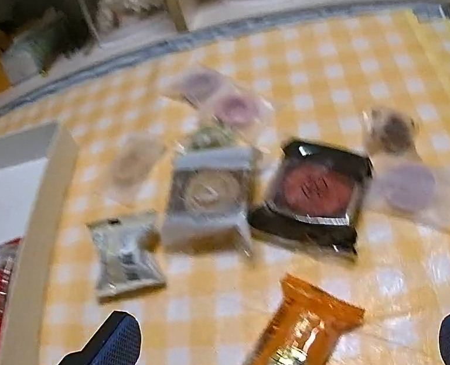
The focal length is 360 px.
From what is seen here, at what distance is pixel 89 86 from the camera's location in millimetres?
475

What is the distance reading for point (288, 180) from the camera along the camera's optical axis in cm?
26.5

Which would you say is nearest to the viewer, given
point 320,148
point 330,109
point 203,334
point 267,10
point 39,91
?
point 203,334

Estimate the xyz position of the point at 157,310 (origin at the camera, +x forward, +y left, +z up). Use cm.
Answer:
(25.9, 5.4, -9.5)

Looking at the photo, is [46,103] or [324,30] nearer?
[324,30]

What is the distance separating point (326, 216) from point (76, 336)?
221 millimetres

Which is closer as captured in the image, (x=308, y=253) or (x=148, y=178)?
(x=308, y=253)

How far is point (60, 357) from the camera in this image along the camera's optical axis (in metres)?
0.253

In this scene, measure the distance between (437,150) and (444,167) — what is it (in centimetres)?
1.9

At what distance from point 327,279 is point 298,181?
0.244 ft

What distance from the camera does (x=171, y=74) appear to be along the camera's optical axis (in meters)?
0.423

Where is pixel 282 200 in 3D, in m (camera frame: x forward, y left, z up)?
(0.257, -0.041, -0.013)

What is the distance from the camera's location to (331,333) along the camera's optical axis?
0.652 ft

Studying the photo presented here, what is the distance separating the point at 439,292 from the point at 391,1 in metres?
0.399

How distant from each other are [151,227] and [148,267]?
1.25 inches

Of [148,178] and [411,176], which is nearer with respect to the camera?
[411,176]

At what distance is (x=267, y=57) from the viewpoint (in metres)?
0.395

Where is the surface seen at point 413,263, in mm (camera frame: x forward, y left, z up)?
(222, -129, -56)

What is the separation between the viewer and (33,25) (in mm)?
646

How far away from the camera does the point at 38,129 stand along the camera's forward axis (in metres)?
0.376

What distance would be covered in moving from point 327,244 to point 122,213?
18.5 cm

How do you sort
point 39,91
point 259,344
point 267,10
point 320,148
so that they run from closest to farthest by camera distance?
point 259,344
point 320,148
point 267,10
point 39,91

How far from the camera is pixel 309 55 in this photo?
1.244 feet
